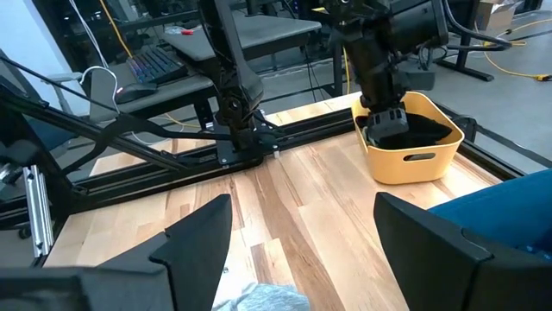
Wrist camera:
- the orange tub near (408, 157) ahead of fingertips along the tool axis: 0.30 m
- lateral gap from the fingertips to the orange tub near (408, 157): 0.18 m to the right
